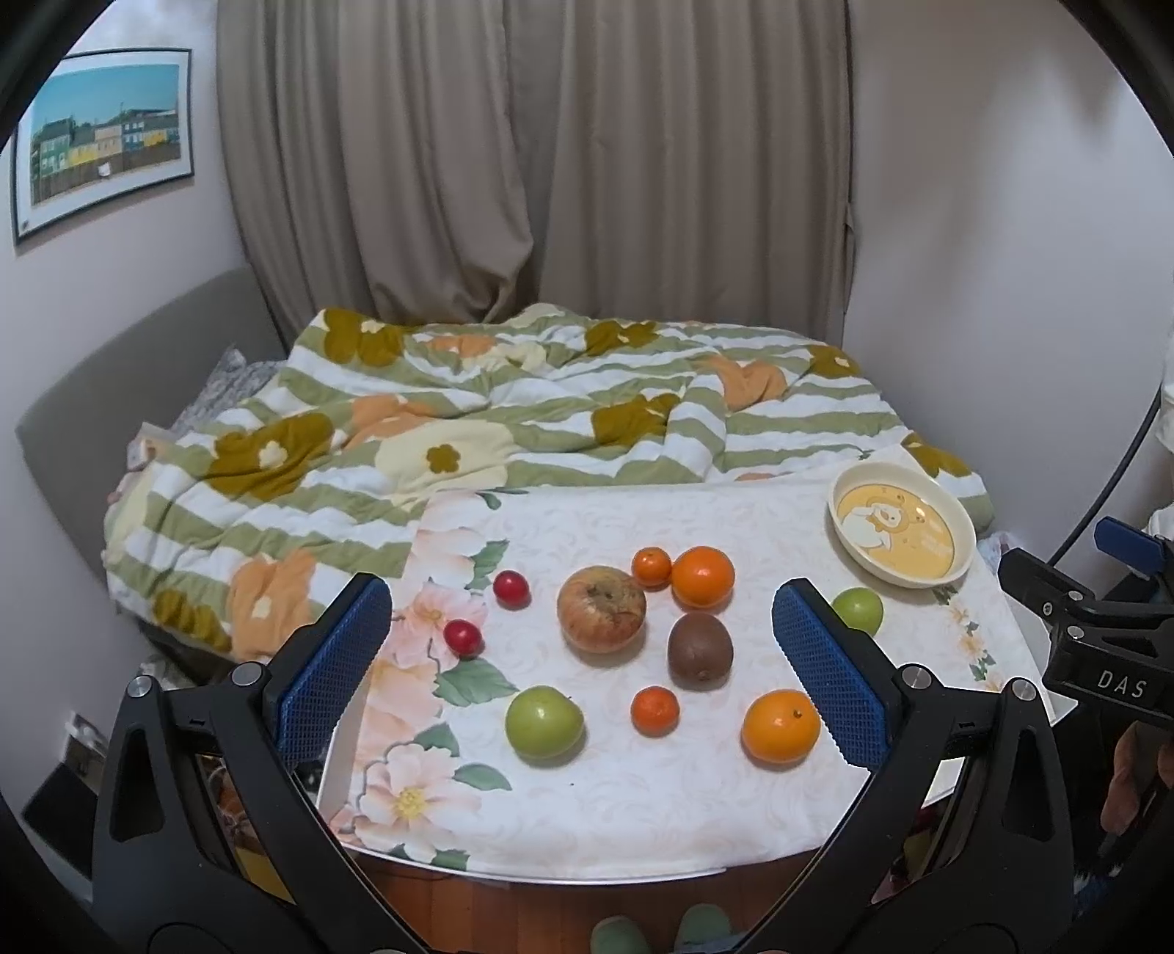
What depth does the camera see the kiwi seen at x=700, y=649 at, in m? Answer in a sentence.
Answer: Seen from the camera, the kiwi seen at x=700, y=649 lies at a depth of 0.307 metres.
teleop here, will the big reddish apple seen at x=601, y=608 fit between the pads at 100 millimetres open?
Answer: yep
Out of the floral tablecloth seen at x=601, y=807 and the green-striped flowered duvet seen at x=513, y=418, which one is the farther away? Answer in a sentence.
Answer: From the camera's viewpoint, the farther of the floral tablecloth seen at x=601, y=807 and the green-striped flowered duvet seen at x=513, y=418 is the green-striped flowered duvet.
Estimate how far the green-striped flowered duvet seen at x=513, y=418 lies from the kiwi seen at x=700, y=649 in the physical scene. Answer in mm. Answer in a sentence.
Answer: Between the kiwi seen at x=700, y=649 and the green-striped flowered duvet seen at x=513, y=418, the distance is 718 millimetres.
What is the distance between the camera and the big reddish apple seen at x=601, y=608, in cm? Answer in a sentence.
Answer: The big reddish apple seen at x=601, y=608 appears at a camera distance of 32.0 centimetres.
